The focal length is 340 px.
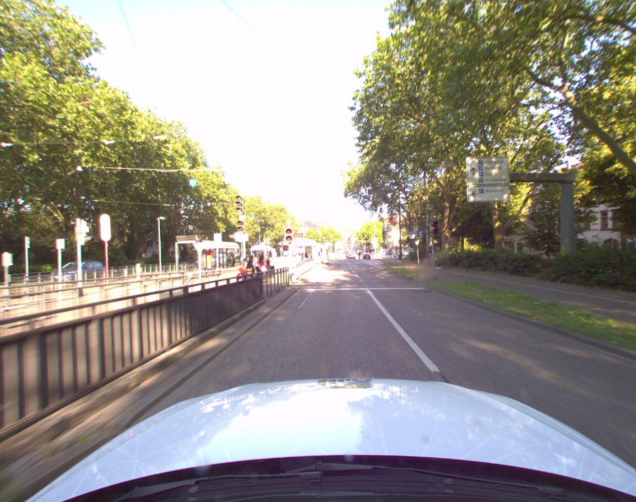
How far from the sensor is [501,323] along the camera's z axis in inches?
283

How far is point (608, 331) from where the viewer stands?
5.65m

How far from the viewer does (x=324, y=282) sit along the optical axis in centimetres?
1921

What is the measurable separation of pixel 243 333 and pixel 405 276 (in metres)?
16.1

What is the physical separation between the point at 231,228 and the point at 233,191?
26.5ft

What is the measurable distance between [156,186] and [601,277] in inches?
1467

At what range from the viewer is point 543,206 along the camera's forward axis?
34.0m

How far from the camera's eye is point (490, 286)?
1248 centimetres

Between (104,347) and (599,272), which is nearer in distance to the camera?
(104,347)

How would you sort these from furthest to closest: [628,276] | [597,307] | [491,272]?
[491,272] > [628,276] > [597,307]

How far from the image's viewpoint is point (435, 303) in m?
10.3

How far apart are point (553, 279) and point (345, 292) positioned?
912 cm

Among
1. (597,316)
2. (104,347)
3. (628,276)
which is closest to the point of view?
(104,347)

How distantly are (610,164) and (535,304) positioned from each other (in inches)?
884

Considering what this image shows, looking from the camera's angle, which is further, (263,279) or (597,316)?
(263,279)

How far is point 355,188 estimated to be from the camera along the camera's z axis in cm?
3432

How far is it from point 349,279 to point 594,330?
50.4 ft

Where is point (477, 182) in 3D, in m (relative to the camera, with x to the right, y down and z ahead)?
(6.86, -2.92, 13.96)

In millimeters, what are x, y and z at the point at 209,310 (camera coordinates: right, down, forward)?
(-2106, 1140, 6713)

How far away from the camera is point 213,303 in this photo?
6.93 meters

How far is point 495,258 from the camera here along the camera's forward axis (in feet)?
66.7

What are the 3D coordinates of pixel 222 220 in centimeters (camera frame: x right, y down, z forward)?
(-1577, -502, 5716)

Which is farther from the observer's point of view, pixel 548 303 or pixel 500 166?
pixel 500 166
